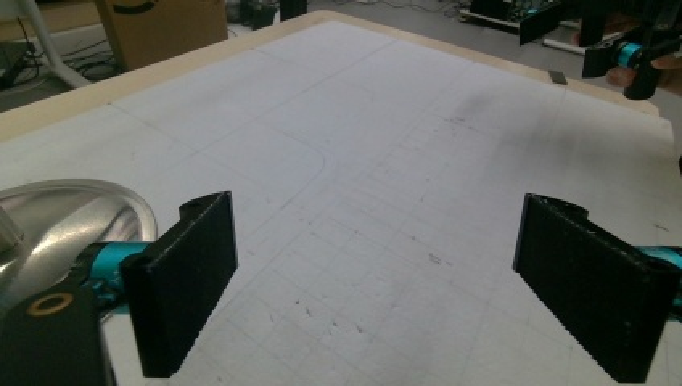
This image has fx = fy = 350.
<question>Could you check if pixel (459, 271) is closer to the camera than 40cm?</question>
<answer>Yes</answer>
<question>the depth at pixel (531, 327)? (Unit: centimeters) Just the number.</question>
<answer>20.7</answer>
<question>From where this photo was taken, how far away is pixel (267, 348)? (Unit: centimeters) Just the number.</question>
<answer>18.4</answer>
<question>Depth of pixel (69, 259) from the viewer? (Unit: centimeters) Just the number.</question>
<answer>20.4</answer>
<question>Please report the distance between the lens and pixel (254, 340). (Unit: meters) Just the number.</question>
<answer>0.186</answer>
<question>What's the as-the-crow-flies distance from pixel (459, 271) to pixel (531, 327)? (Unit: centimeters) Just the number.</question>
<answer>5.2</answer>
